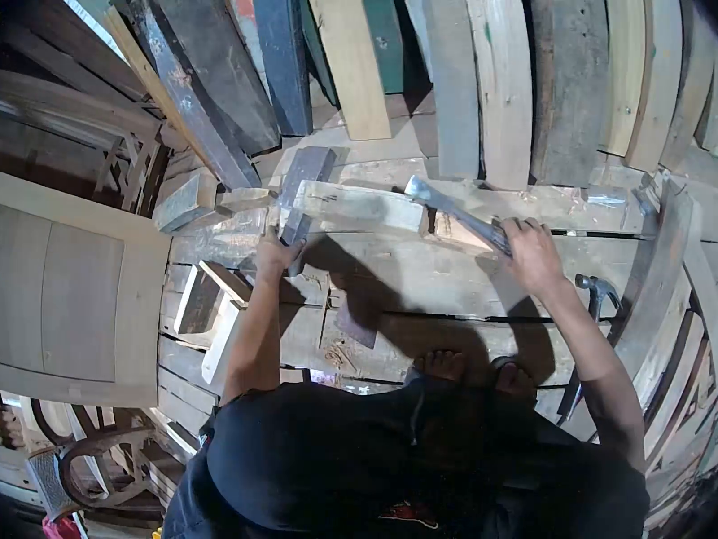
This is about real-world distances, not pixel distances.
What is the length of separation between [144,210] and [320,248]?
93.9 centimetres

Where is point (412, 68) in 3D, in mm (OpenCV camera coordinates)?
(138, -517, 564)

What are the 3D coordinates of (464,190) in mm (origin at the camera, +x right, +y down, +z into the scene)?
(237, -177, 573)

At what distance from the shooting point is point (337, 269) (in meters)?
0.66

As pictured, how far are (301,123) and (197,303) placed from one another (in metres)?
0.59

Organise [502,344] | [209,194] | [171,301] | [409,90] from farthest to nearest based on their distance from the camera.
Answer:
[171,301] > [209,194] > [409,90] > [502,344]

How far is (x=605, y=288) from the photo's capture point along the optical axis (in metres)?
0.41

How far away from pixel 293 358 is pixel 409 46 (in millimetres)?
831

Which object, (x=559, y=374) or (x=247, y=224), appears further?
(x=247, y=224)

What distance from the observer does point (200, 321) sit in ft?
2.38

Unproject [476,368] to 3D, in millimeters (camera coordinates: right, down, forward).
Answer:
(236, 198, 495)

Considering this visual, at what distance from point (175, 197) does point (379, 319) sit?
0.76 meters

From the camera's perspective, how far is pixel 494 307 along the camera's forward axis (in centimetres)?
52.6

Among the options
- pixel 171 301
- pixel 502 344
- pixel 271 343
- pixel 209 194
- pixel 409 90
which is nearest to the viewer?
pixel 271 343

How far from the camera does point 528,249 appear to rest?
1.144 feet

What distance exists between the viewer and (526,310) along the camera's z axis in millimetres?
497

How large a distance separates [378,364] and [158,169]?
1.29 m

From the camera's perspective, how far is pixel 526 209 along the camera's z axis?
0.52 m

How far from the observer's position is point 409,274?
596 mm

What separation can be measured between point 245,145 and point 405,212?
20.57 inches

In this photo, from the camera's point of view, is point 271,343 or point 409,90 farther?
point 409,90

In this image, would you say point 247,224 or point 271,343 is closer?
point 271,343

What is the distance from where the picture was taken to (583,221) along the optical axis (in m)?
0.46
